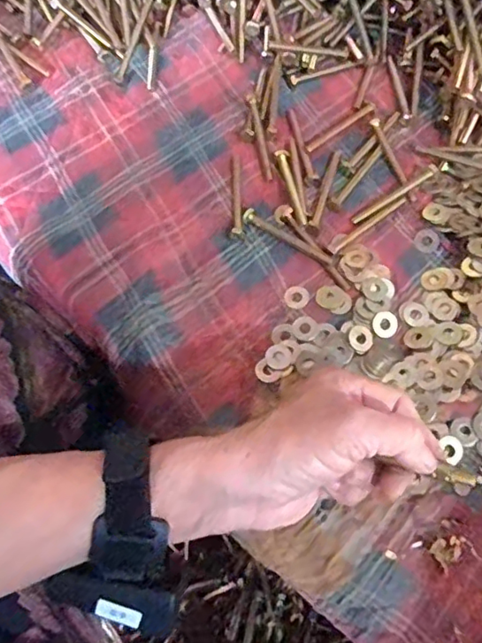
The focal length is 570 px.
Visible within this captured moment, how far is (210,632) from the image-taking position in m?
0.645

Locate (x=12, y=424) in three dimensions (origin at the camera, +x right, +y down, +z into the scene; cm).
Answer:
(-13.2, 5.9, 34.9)

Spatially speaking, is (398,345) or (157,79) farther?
(157,79)

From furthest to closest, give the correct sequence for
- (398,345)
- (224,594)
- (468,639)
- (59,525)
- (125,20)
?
1. (224,594)
2. (125,20)
3. (398,345)
4. (468,639)
5. (59,525)

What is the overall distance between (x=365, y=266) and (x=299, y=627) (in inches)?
16.86

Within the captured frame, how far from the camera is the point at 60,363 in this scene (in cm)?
40.3

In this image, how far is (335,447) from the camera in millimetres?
278

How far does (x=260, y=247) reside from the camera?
0.461 m

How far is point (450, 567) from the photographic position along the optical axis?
35.3cm

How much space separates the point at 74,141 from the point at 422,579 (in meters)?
0.442

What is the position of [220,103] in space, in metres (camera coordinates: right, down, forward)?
(-0.019, -0.203, 0.521)

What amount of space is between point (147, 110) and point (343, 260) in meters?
0.239

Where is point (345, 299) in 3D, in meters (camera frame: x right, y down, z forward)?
(0.081, -0.017, 0.433)

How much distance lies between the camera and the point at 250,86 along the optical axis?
0.527 meters

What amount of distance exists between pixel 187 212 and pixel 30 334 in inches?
6.61

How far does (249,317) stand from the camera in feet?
1.440

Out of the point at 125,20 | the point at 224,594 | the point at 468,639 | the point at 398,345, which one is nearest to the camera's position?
the point at 468,639

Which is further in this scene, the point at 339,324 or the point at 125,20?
the point at 125,20

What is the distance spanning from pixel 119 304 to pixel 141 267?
3.5cm

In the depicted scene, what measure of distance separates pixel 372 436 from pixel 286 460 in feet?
0.145

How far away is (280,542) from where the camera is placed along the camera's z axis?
381mm

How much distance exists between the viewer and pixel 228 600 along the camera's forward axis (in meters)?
0.652

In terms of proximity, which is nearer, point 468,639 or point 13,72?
point 468,639
